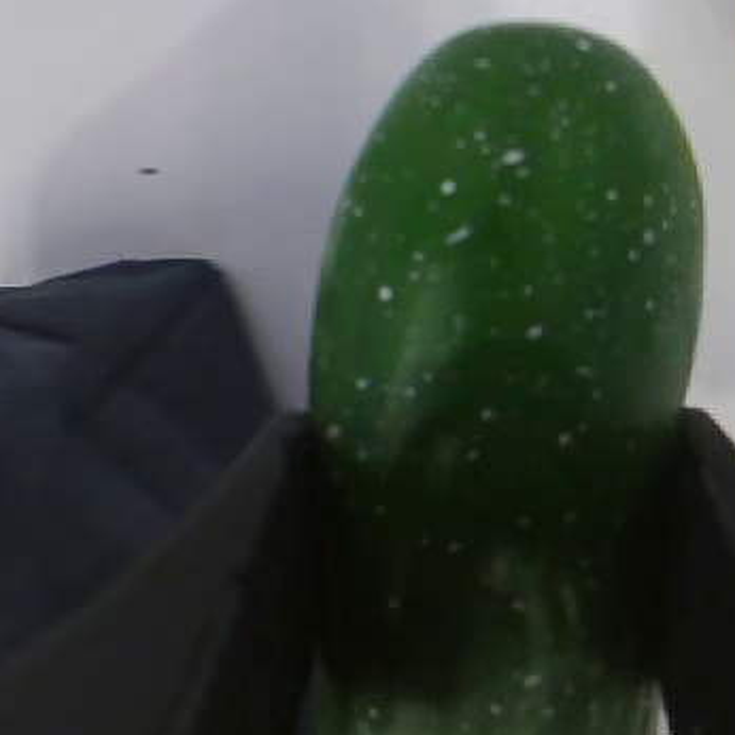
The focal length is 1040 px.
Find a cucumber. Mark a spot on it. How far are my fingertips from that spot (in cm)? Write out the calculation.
Where the fingertips would meet: pixel (485, 482), depth ≈ 12.1 cm
Cucumber: pixel (513, 296), depth ≈ 9.6 cm
Forward = object depth - fingertip depth = 9.6 - 12.1 = -2.5 cm
Right of the fingertips ≈ 0.3 cm
Down from the fingertips ≈ -2.2 cm
Straight-line distance = √(forward² + right² + down²) = √((-2.5)² + 0.3² + (-2.2)²) = 3.3 cm
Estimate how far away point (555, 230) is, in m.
0.097
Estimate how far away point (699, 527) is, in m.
0.095
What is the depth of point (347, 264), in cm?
10.6
